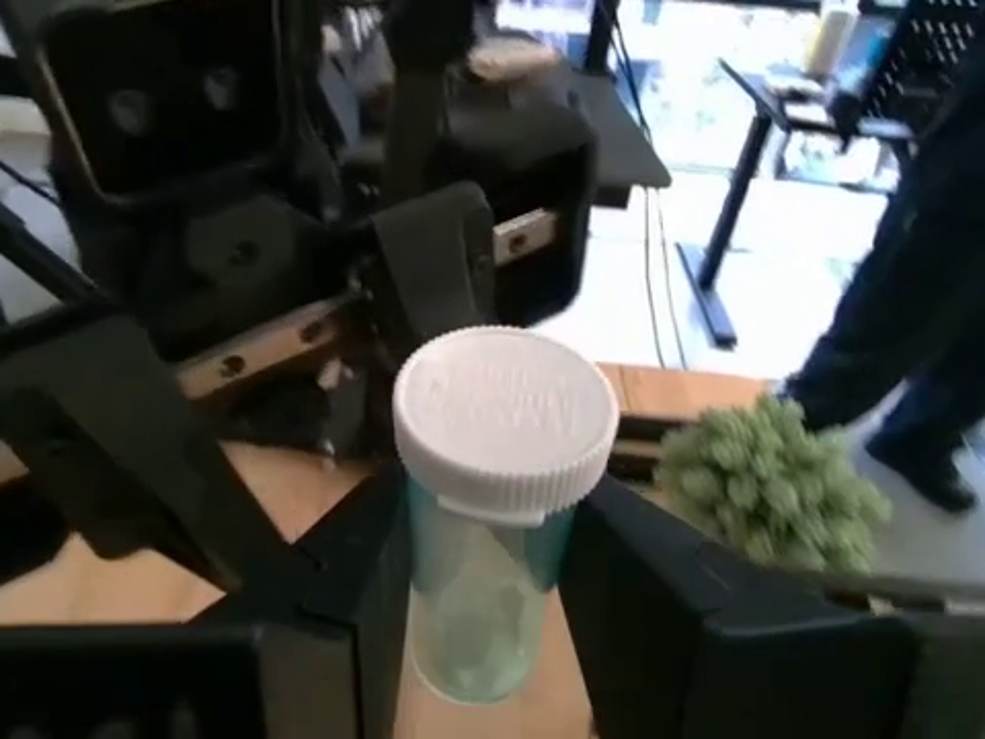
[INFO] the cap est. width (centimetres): 2.7
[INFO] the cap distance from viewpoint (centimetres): 8.4
